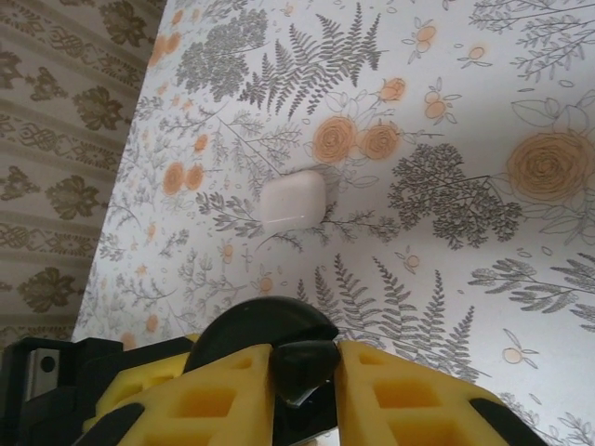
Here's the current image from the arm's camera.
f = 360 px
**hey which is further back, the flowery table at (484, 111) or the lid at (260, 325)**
The flowery table.

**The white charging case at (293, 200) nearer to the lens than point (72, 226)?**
Yes.

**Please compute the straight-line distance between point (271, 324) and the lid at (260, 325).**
0.003 metres.

